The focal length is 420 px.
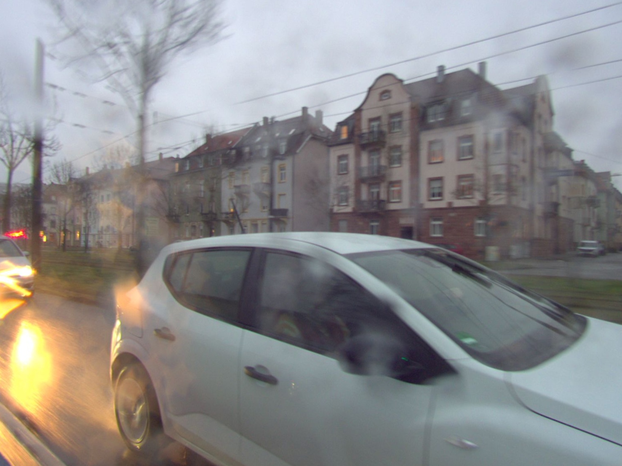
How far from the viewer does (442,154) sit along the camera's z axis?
3876cm

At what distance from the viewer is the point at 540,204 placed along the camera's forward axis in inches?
1626

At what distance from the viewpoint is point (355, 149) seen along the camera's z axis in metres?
44.7

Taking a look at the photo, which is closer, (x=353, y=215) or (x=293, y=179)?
(x=353, y=215)

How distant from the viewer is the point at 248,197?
56220 millimetres

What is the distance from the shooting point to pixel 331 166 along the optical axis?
4733 cm

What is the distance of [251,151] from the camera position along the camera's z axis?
5688cm

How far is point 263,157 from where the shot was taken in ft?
181

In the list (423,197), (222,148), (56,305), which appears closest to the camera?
(56,305)

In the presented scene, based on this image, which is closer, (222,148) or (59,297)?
(59,297)

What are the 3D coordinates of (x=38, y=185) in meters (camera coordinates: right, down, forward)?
(-9.88, -1.69, 15.21)

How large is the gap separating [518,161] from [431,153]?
7437 mm

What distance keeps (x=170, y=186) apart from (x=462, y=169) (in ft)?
160

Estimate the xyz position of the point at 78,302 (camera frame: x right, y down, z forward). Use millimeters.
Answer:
(-5371, 1568, 9689)

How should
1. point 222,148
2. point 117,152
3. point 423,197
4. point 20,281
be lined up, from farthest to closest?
point 423,197 → point 117,152 → point 222,148 → point 20,281

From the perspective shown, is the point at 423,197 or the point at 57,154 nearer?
the point at 57,154

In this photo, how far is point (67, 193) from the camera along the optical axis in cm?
4388

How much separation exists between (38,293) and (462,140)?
35.0m

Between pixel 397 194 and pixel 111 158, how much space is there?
26.4m

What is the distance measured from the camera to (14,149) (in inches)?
775

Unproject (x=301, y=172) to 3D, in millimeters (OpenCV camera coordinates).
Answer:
(-1117, -7309, 51686)

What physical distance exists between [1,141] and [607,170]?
22747 mm

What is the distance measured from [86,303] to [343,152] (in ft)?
128
